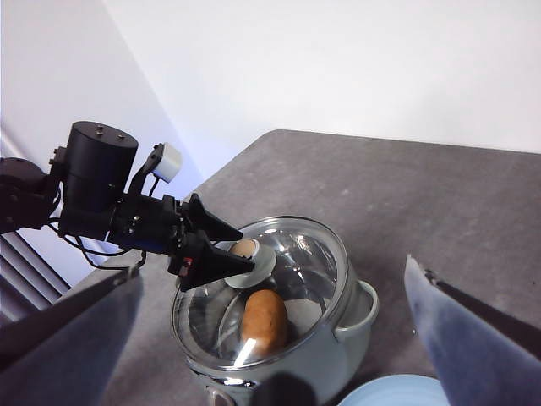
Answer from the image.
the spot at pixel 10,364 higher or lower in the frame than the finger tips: lower
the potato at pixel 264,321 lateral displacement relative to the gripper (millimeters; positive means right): -16
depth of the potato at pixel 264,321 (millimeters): 478
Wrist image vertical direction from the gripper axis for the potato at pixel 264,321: down
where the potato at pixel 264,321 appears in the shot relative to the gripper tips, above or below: below
